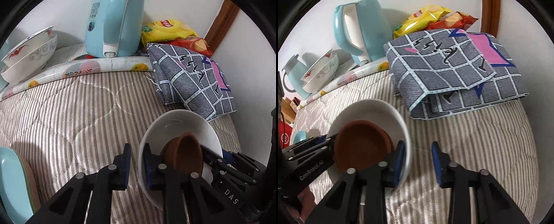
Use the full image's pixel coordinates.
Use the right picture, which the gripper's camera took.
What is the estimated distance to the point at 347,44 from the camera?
0.475 ft

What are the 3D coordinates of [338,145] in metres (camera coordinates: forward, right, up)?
(0.094, -0.092, -0.032)

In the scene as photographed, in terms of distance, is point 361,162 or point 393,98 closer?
point 361,162

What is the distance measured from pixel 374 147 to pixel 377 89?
139 millimetres

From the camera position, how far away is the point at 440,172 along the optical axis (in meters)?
0.073

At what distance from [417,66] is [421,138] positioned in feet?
0.334

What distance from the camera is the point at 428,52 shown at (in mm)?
165

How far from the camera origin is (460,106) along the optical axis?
0.158m

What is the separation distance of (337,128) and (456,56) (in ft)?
0.739

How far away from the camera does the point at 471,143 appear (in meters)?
0.136

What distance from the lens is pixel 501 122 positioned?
5.53 inches

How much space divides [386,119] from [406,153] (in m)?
0.057

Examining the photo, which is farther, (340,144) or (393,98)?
(393,98)

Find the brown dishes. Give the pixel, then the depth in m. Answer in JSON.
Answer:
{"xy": [361, 146], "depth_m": 0.109}

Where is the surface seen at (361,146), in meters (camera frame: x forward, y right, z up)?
(0.109, -0.067, -0.034)

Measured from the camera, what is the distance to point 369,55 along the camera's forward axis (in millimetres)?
220

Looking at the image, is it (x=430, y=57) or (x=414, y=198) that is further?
(x=430, y=57)

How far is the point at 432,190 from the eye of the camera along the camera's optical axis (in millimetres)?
115

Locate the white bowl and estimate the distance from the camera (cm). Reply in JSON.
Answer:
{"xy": [374, 110], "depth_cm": 12.6}
